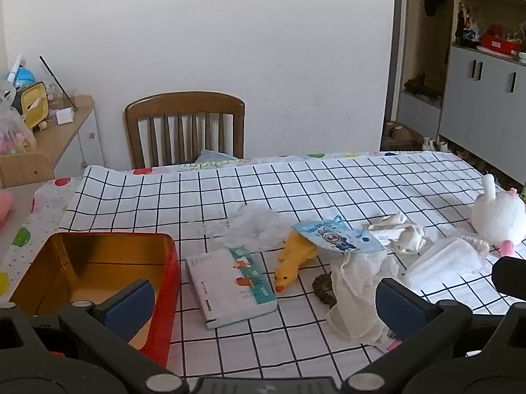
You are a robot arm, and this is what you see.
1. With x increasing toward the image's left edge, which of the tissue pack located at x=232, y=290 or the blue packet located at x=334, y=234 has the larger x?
the tissue pack
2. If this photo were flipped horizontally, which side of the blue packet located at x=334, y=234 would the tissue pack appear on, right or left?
right
